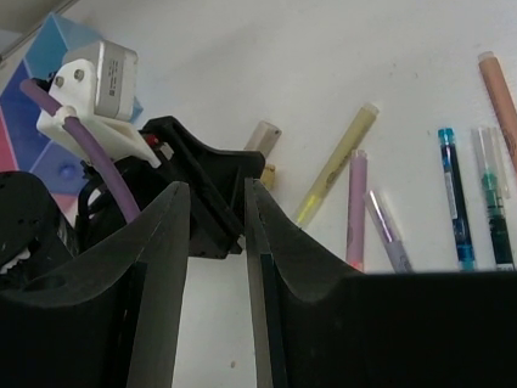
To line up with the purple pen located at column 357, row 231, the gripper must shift right.
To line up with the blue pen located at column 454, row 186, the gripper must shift right.
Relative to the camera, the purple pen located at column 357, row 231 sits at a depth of 0.341 m.
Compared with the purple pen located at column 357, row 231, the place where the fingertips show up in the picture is higher.
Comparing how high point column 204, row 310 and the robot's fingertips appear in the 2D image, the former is lower.
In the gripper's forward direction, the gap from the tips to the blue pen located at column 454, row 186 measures 0.085 m.
